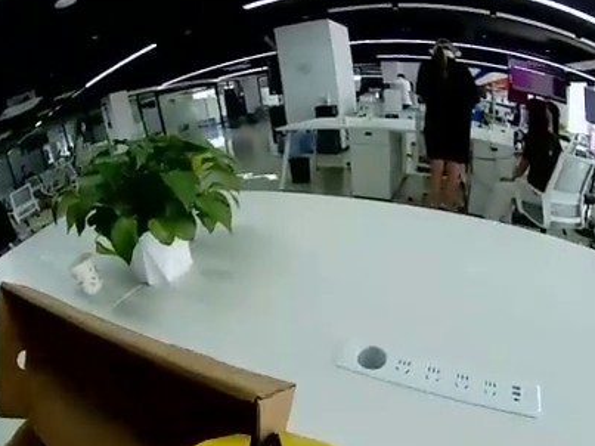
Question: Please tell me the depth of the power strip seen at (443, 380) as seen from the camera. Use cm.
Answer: 33 cm

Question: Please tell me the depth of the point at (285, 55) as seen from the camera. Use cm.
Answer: 490 cm

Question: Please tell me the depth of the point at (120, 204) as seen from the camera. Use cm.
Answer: 48 cm

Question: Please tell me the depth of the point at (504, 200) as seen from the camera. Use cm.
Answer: 234 cm

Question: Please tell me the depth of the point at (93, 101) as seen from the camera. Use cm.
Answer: 493 cm

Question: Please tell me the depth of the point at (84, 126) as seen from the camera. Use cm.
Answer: 492 cm

